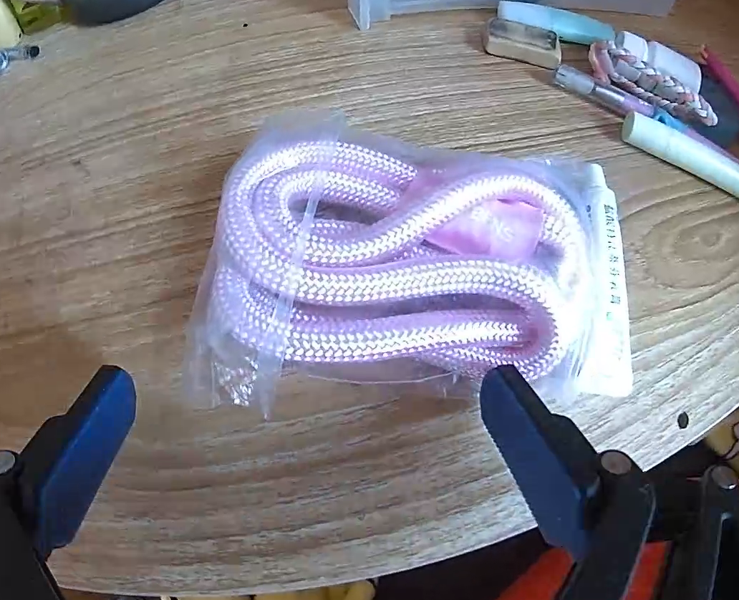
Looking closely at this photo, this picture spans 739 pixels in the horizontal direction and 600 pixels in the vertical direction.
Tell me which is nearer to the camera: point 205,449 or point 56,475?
point 56,475

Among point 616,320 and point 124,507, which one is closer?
point 124,507

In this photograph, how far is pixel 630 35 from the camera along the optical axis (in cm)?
16.6

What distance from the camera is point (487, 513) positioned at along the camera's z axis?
11.4 cm

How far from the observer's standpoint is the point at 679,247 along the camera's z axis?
0.493ft

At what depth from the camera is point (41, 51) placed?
19.0cm

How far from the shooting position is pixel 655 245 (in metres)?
0.150

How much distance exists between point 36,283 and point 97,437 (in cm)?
9.4

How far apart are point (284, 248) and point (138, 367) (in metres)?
0.063

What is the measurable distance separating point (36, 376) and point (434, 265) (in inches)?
5.41

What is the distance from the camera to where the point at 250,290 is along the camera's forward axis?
0.364 ft

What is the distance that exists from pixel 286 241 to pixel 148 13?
0.210 metres

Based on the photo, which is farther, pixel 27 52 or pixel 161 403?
pixel 27 52

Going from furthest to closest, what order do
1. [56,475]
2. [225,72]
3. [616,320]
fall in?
1. [225,72]
2. [616,320]
3. [56,475]

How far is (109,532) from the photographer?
105mm

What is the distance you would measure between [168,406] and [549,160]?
0.166 meters

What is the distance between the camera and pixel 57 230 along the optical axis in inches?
5.60

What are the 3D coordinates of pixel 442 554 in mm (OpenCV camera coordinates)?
(23, 73, 110)

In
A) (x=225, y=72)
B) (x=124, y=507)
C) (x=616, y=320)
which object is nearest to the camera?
(x=124, y=507)

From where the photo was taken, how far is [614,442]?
122 mm

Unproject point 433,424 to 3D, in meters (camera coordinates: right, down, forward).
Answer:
(0.019, 0.036, 0.124)

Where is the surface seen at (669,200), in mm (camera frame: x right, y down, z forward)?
(135, -38, 159)

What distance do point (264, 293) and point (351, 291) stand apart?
22 mm
